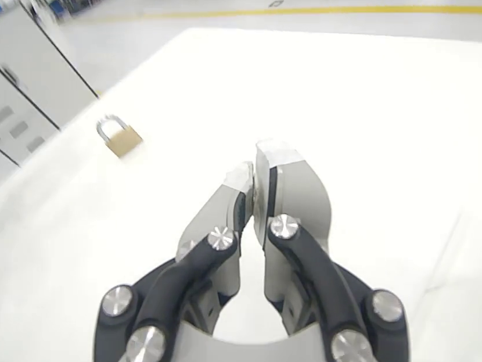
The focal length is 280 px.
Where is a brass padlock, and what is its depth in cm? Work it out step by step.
Pixel: (121, 142)
Edge pixels: (107, 145), (127, 125)
Size in the image = √((127 - 107)² + (145 - 125)²) = 28 px
Physical size ≈ 4.2 cm
Depth = focal length × physical size / size in the image = 280 × 4.2 / 28 = 42.0 cm
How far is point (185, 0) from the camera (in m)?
3.603
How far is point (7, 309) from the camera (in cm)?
30.2
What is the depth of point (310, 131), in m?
0.297
